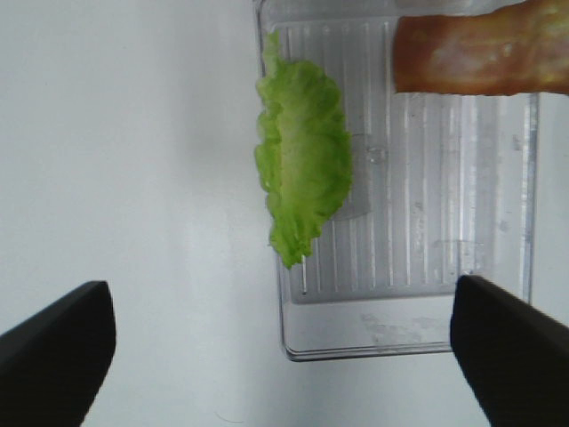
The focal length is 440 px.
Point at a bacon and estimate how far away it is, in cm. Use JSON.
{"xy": [508, 51], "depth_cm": 22.4}
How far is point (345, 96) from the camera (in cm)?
25.9
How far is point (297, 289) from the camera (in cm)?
28.0
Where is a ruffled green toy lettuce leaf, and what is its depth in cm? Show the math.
Pixel: (303, 156)
Endpoints: (297, 61), (309, 254)
Size in pixels = √((309 − 297)² + (254 − 61)²) = 193 px
Actual size ≈ 11.1 cm
Depth = focal length × actual size ÷ size in pixels = 440 × 11.1 ÷ 193 = 25.3 cm
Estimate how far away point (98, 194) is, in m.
0.263
